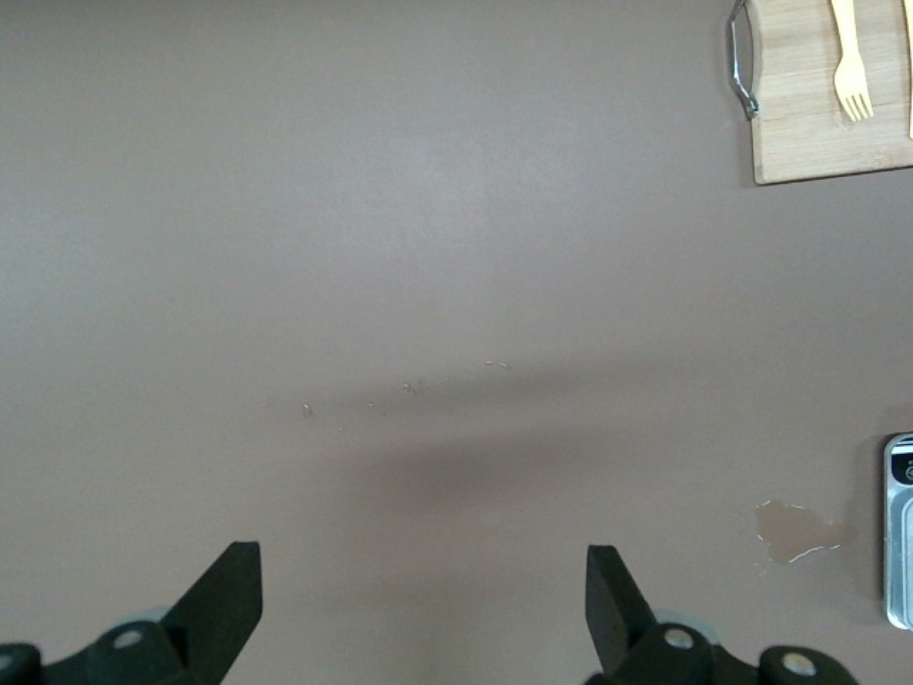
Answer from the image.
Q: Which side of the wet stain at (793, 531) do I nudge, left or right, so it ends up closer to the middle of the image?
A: right
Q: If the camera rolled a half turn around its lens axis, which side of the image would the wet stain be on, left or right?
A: left
